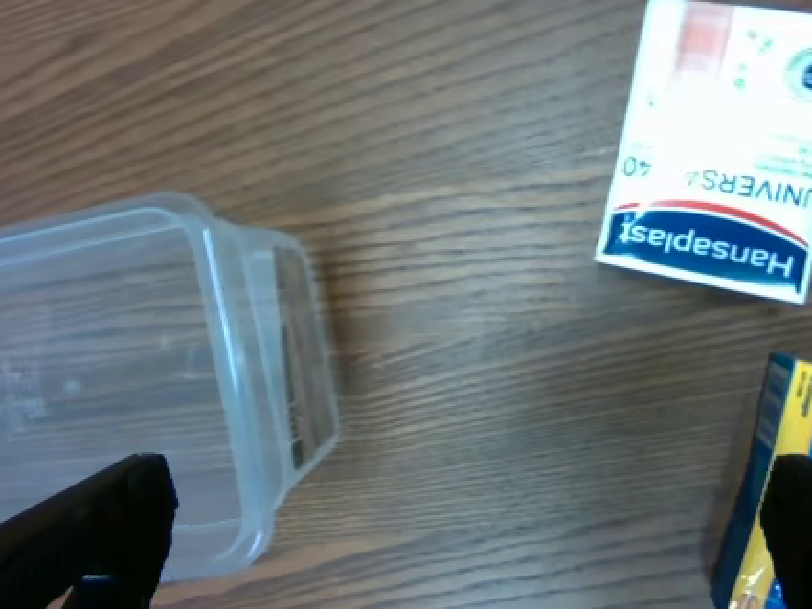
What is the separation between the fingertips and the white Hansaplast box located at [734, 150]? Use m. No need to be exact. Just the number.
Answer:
0.19
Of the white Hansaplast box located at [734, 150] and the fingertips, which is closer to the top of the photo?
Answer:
the white Hansaplast box located at [734, 150]
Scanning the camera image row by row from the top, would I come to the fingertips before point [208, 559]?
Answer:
yes
